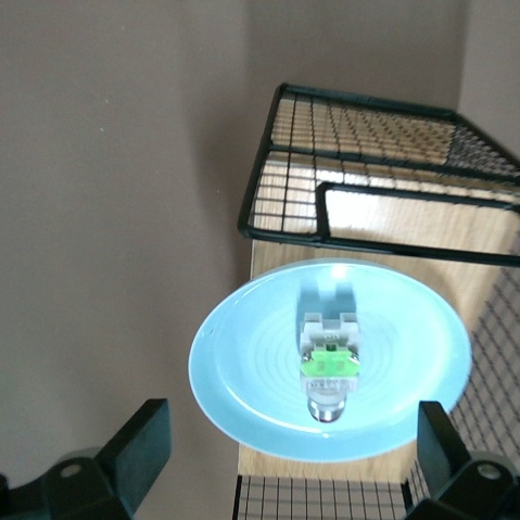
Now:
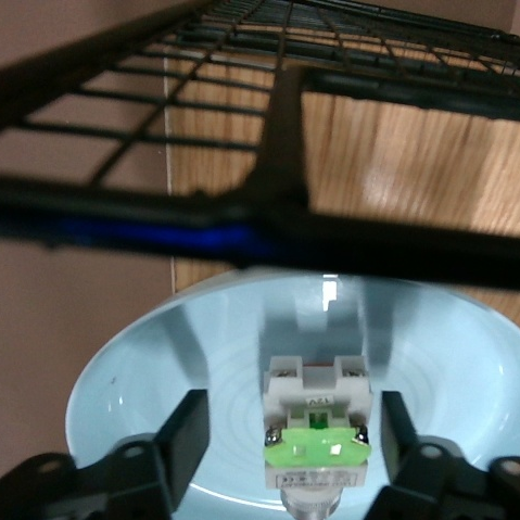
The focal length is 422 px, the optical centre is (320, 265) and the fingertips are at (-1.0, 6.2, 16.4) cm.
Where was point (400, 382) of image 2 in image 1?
[378, 332]
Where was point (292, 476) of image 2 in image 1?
[316, 382]
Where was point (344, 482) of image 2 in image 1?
[346, 388]
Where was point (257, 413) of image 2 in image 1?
[294, 352]
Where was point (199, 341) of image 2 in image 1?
[263, 306]
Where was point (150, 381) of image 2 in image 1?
[232, 333]
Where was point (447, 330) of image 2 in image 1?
[405, 301]
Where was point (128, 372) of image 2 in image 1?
[222, 326]
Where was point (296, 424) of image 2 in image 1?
[319, 349]
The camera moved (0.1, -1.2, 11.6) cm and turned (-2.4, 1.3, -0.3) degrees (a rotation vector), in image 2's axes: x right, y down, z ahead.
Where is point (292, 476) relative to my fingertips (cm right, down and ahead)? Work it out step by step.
Match in image 1: (316, 382)
Lens distortion: small
With the camera's turn undone = (316, 382) rotated by (2.4, -1.3, 0.3) degrees = (306, 363)
Parallax in y = 363 - 476 = -113 px
Pixels from centre = 363 - 265 = 98 px
Depth = (focal length * move down - pixels from centre * move ahead) / parallax = (422 * (-1.2) - 98 * 11.6) / (-113) = (-506.4 - 1136.8) / (-113) = -1643.2 / (-113) = 14.5 cm
Right of the camera = (x - centre x) * depth / focal length = (292 - 320) * 14.5 / 422 = -1.0 cm
Down from the camera = (y - centre y) * depth / focal length = (476 - 265) * 14.5 / 422 = 7.2 cm
Offset = (right, down, depth) - fingertips = (-1.0, 7.2, 14.5) - (-1.0, 6.2, 16.4) = (0.0, 1.0, -1.9) cm
Between the fingers? yes
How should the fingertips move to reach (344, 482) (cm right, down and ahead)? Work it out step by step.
Match in image 1: (346, 388)
Lens distortion: small
With the camera's turn undone = (346, 388) rotated by (2.4, -1.3, 0.3) degrees = (336, 369)
Parallax in y = 369 - 482 = -113 px
Pixels from centre = 369 - 265 = 104 px
Depth = (focal length * move down - pixels from centre * move ahead) / parallax = (422 * (-1.2) - 104 * 11.6) / (-113) = (-506.4 - 1206.4) / (-113) = -1712.8 / (-113) = 15.2 cm
Right of the camera = (x - centre x) * depth / focal length = (344 - 320) * 15.2 / 422 = 0.9 cm
Down from the camera = (y - centre y) * depth / focal length = (482 - 265) * 15.2 / 422 = 7.8 cm
Offset = (right, down, depth) - fingertips = (0.9, 7.8, 15.2) - (-1.0, 6.2, 16.4) = (1.9, 1.6, -1.2) cm
Between the fingers? maybe
